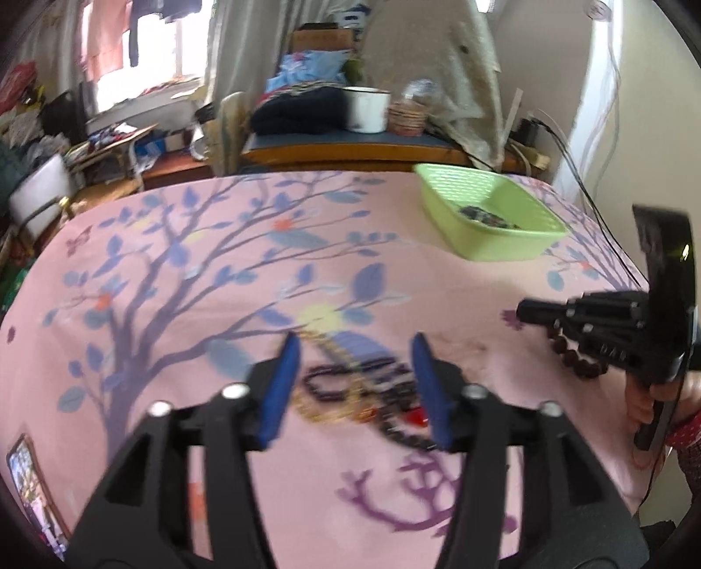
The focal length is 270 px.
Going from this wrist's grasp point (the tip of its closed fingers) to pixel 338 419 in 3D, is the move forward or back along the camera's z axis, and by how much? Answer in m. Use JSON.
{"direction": "forward", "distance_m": 0.021}

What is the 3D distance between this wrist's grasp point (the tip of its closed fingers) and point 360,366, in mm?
58

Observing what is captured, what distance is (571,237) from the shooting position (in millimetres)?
350

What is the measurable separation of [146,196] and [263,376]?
426 mm

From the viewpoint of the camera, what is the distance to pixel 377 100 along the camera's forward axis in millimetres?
413

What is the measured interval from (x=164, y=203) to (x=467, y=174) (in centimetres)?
45.8

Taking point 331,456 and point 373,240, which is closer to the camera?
point 331,456

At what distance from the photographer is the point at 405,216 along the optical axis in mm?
328

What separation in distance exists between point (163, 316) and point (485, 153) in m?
0.58

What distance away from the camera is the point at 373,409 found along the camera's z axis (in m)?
0.15

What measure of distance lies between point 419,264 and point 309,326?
0.13 m

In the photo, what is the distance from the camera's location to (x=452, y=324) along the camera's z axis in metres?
0.21

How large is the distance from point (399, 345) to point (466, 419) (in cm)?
12.8

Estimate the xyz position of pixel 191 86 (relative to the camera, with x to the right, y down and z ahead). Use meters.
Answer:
(-1.005, -1.173, 1.117)

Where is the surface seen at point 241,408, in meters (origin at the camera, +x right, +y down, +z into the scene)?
(-0.033, 0.039, 0.067)

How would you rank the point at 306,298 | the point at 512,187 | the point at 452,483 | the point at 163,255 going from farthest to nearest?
1. the point at 512,187
2. the point at 163,255
3. the point at 306,298
4. the point at 452,483

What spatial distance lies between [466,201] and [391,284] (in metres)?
0.23

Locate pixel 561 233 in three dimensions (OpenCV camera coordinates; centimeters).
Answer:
(23.9, -4.9, 24.3)

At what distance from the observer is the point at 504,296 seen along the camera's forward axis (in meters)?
0.24

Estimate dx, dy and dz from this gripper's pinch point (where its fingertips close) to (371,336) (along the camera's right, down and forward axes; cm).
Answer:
(1.3, 1.1, 6.9)

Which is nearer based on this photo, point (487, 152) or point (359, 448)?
point (359, 448)

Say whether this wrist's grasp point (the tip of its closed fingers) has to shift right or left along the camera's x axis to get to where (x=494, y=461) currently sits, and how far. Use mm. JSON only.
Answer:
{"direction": "right", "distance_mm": 33}

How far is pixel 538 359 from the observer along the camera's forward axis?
0.19 m

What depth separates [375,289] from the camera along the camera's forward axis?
0.23 metres

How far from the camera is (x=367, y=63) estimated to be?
679mm

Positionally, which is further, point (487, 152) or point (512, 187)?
point (487, 152)

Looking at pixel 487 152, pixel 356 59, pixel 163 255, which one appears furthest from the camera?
pixel 356 59
